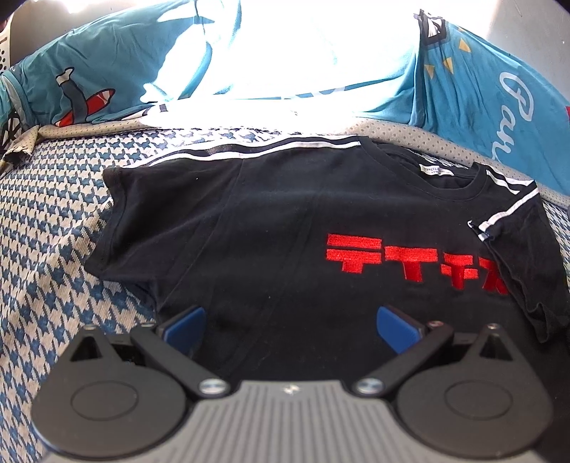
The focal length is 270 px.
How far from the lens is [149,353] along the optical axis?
2.84 inches

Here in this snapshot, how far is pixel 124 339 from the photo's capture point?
8.1cm

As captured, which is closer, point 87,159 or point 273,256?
point 273,256

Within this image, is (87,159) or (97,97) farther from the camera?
(97,97)

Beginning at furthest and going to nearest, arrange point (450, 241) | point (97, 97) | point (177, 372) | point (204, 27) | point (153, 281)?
point (97, 97) → point (204, 27) → point (450, 241) → point (153, 281) → point (177, 372)

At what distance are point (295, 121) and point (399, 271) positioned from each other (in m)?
0.20

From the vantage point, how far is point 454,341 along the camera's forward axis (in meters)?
0.08

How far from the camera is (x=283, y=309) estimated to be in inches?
6.40

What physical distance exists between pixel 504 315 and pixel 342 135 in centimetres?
23.9

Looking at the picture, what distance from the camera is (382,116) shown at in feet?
0.93

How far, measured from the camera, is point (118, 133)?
0.27m

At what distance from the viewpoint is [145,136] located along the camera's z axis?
26.8 cm

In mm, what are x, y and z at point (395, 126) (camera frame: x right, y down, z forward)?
(123, -140, 273)

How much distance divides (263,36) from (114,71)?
0.22 meters

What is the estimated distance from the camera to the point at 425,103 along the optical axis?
0.26 meters

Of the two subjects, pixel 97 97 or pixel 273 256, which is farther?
pixel 97 97

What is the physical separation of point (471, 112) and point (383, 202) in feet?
0.72

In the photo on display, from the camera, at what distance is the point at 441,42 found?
21.3cm

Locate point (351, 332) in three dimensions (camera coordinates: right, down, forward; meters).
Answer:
(0.037, 0.054, 0.157)

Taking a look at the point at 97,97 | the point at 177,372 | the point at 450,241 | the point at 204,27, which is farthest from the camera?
the point at 97,97

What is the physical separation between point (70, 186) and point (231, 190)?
0.656 ft

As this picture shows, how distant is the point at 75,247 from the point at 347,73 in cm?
33.3

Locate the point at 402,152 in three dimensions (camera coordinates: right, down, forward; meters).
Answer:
(0.115, -0.097, 0.248)
